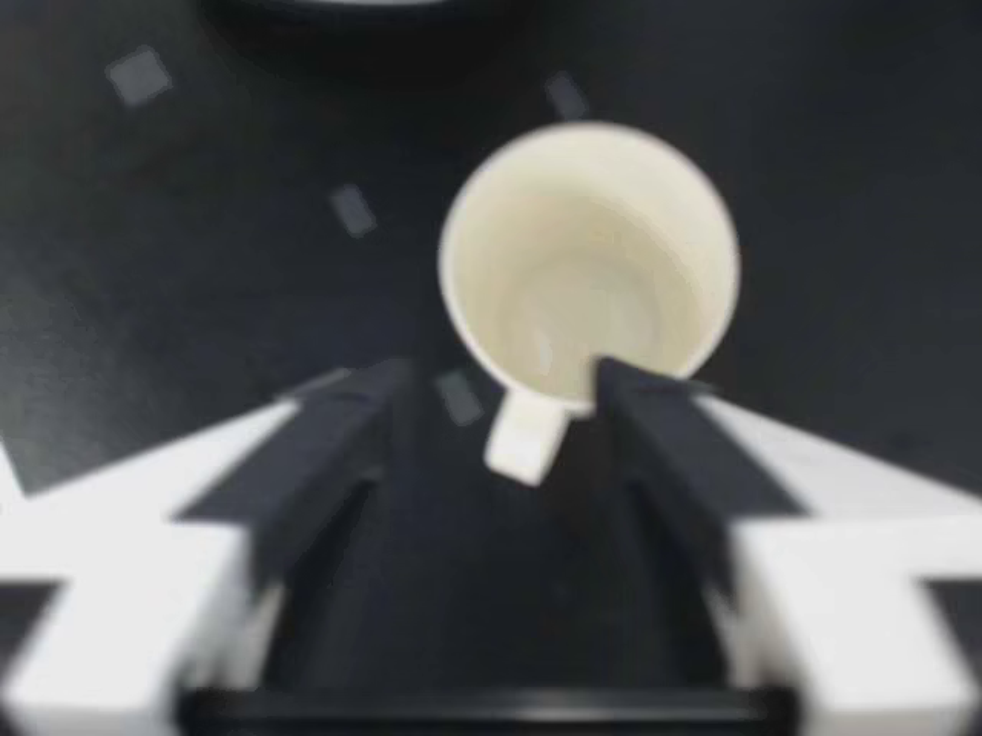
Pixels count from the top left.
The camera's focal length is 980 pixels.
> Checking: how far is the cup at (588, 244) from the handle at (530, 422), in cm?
Roughly 9.7 centimeters.
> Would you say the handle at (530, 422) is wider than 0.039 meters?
No.
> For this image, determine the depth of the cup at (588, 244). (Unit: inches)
The depth is 13.5 inches.
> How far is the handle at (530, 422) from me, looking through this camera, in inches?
10.6 inches.
